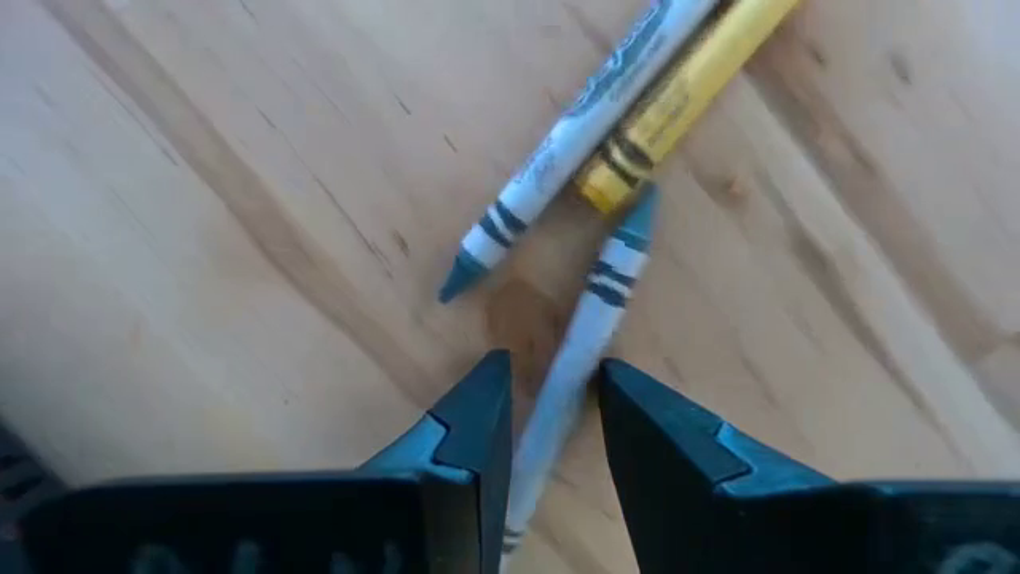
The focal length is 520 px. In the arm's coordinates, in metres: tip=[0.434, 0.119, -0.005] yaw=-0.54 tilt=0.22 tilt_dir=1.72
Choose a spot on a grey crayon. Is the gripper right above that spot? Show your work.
Grey crayon: pixel (598, 303)
Where the gripper would land: (569, 376)
Gap right in the picture ≈ 0.006 m
Gap up in the picture ≈ 0.017 m
Picture right, in the arm's axes = (cos(yaw), sin(yaw)) = (cos(-0.54), sin(-0.54)) = (0.858, -0.514)
Picture up, in the arm's axes = (-sin(yaw), cos(yaw)) = (0.514, 0.858)
Move = gap right · picture right + gap up · picture up = 0.006 · (0.858, -0.514) + 0.017 · (0.514, 0.858) = (0.014, 0.012) m
New position = tip + move = (0.434, 0.119) + (0.014, 0.012) = (0.448, 0.131) m
Distance to move = √(0.014² + 0.012²) = 0.018 m
Lined up (within 0.02 m)? 0.018 < 0.02, so yes
